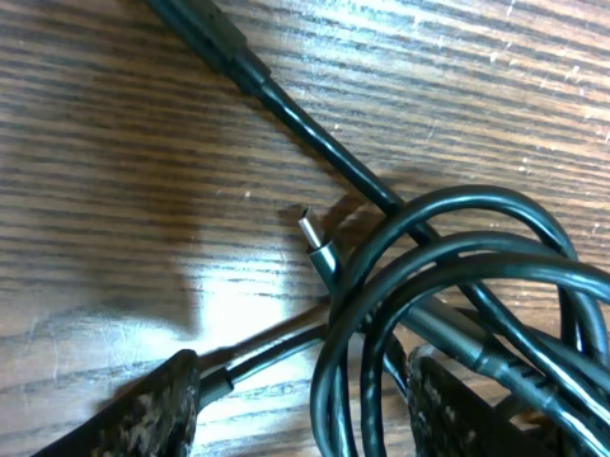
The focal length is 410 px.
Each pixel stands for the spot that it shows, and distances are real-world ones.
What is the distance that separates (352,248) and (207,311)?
4.0 cm

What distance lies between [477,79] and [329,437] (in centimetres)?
9.0

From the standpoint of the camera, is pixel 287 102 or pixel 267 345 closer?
pixel 287 102

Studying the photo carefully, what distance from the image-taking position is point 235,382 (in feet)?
0.369

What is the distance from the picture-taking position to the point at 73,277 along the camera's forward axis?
0.095 metres

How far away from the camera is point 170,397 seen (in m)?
0.079

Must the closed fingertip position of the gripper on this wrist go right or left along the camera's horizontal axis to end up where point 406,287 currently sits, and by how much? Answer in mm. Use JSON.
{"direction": "right", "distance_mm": 21}

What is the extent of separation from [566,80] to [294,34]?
0.066 m

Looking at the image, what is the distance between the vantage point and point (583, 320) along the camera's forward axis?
0.095 meters

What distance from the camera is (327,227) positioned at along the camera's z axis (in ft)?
0.331

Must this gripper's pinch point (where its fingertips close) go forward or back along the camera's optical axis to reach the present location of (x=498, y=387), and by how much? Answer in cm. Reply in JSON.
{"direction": "forward", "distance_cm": 3.9}

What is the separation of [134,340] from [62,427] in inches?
1.34

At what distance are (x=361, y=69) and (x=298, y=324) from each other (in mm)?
65

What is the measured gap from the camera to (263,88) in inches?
3.29

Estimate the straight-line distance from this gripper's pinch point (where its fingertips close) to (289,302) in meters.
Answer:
0.020

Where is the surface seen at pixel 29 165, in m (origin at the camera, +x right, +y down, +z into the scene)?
(-0.056, -0.013, 0.084)

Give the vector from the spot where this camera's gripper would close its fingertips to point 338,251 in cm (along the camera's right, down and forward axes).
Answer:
(0.7, -2.8, 0.3)

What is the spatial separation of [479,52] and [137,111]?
7.4 centimetres

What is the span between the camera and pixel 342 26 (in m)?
0.084

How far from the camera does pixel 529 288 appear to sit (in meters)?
0.121

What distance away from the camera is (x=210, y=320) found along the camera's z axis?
106 mm

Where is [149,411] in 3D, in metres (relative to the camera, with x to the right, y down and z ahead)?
(-0.026, 0.031, 0.069)

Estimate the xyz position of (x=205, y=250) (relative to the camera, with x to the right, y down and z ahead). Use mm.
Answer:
(-23, 5, 98)

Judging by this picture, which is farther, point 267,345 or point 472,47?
point 267,345
